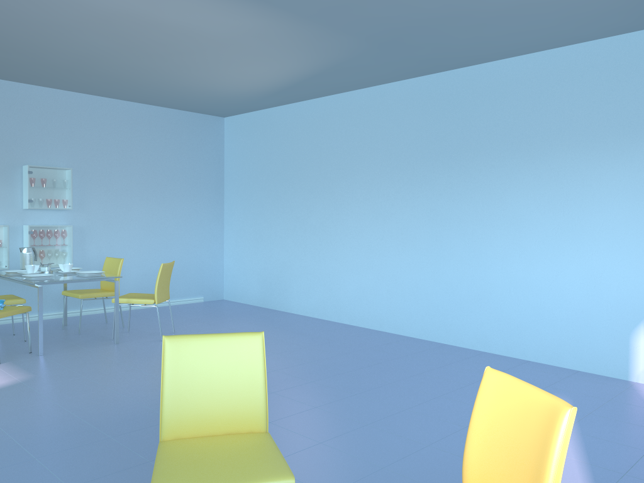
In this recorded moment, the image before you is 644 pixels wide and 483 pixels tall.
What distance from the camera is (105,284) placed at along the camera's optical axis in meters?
5.72

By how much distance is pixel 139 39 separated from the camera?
14.3ft

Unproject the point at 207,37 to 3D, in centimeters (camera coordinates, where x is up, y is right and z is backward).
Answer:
(157, -88, -430)

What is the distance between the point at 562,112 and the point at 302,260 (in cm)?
322

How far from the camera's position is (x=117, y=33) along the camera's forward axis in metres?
4.23

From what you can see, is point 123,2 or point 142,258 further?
point 142,258

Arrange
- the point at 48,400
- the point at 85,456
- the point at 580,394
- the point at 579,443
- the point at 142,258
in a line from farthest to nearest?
the point at 142,258
the point at 580,394
the point at 48,400
the point at 579,443
the point at 85,456

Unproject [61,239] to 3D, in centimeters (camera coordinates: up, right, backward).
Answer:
(2, -280, -599)

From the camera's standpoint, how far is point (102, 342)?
4942 millimetres

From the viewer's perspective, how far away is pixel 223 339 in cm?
192

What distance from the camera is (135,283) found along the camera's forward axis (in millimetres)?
6785

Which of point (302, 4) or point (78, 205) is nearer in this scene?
point (302, 4)

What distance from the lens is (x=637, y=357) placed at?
3847mm

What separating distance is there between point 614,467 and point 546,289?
6.49 feet

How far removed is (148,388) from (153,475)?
2.18 m

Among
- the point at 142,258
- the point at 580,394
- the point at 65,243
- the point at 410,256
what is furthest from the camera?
the point at 142,258

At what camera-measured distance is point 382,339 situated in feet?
17.0

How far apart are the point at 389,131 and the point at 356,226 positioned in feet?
3.36

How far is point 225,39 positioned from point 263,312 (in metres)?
3.33

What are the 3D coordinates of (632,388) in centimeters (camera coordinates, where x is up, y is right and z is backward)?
(-98, 206, -370)

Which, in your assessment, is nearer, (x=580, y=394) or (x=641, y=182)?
(x=580, y=394)

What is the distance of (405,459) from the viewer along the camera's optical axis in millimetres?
2562

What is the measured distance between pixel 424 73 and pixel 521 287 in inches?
87.3
